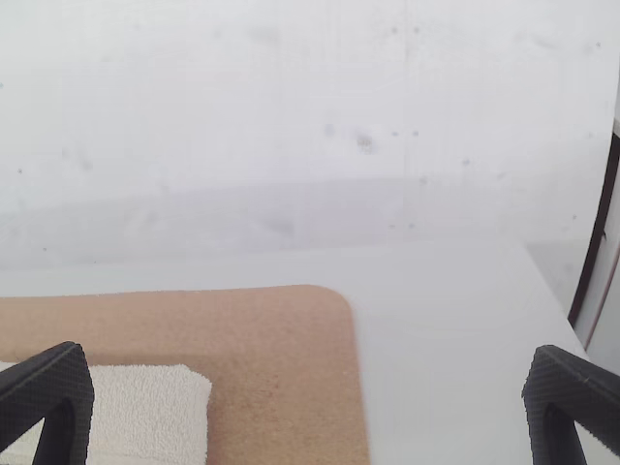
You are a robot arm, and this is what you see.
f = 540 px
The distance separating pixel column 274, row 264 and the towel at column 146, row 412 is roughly 0.213 metres.
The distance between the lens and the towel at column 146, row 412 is 0.307 metres.
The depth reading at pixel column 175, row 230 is 0.750 metres.
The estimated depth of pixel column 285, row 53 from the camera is 0.624 metres.
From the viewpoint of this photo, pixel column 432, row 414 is 0.334 metres away.
